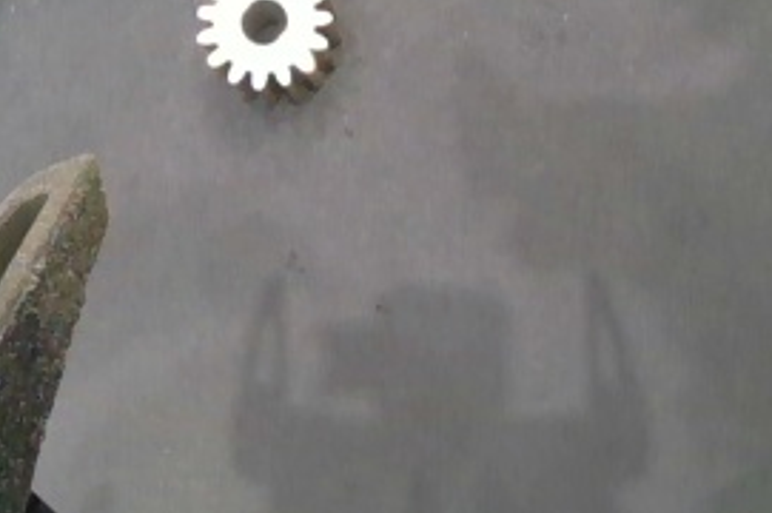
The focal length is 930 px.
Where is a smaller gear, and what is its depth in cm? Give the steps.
Position in the image: (269, 15)
Endpoints: (199, 18), (327, 32)
Size in pixels = sqrt((327 - 199)^2 + (32 - 18)^2) = 129 px
True size ≈ 4.0 cm
Depth = focal length * true size / size in pixels = 930 * 4.0 / 129 = 28.8 cm
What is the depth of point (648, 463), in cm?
29.5
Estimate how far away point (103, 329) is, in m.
0.310
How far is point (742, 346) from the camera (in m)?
0.294
